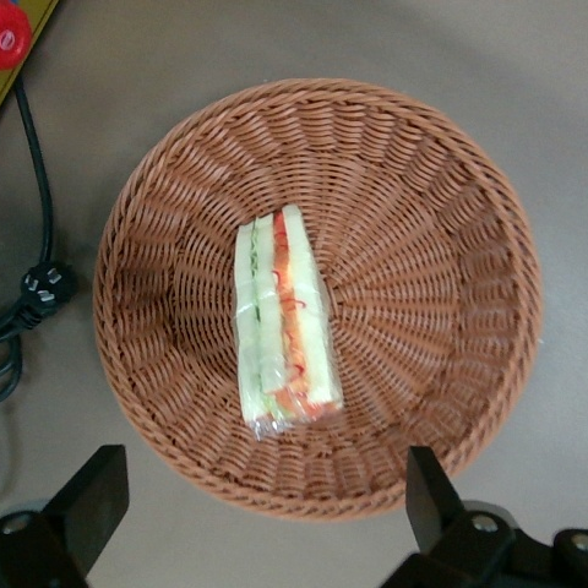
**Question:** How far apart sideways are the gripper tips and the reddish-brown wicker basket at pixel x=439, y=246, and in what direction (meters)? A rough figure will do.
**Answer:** 0.11 to the right

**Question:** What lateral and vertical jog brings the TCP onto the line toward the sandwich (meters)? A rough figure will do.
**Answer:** 0.00 to the right; 0.02 up

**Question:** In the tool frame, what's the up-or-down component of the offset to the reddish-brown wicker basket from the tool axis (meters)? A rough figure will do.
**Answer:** 0.06 up

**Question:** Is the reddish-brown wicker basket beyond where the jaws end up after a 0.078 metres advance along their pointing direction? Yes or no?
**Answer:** yes

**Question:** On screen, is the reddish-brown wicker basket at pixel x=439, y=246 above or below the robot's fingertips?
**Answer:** above

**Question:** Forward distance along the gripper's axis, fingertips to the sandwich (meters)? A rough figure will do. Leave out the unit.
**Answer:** 0.11

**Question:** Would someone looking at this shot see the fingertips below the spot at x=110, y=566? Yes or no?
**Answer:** no

